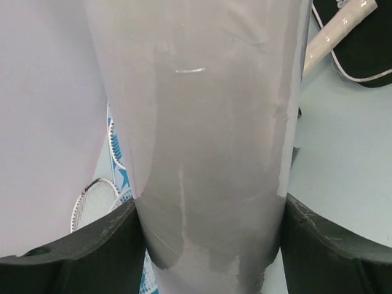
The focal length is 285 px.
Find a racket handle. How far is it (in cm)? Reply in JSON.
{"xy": [330, 30], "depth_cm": 33.2}
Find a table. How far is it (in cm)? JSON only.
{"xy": [377, 168], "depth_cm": 31.8}
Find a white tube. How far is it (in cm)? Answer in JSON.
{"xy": [210, 132], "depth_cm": 7.9}
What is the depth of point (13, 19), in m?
0.51
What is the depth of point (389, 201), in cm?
30.7
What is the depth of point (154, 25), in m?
0.07
